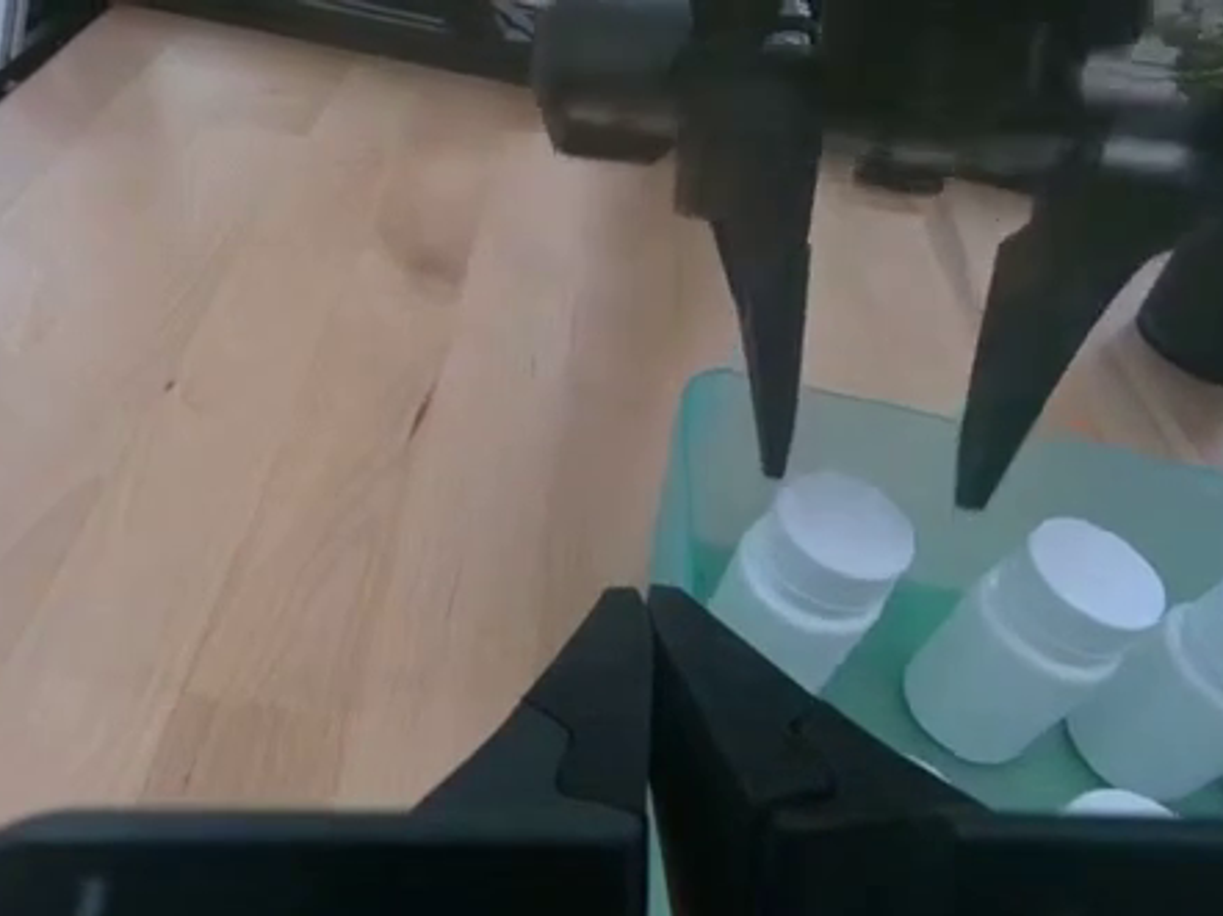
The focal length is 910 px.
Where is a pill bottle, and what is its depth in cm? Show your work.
Position in the image: (823, 554)
Opposite edges: (755, 523), (879, 616)
Size in the image = sqrt((879 - 755)^2 + (616 - 523)^2) = 155 px
Physical size: about 3.9 cm
Depth = focal length * physical size / size in the image = 910 * 3.9 / 155 = 22.9 cm
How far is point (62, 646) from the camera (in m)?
0.24
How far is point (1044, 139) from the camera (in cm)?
19.3
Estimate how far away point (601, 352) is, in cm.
36.9
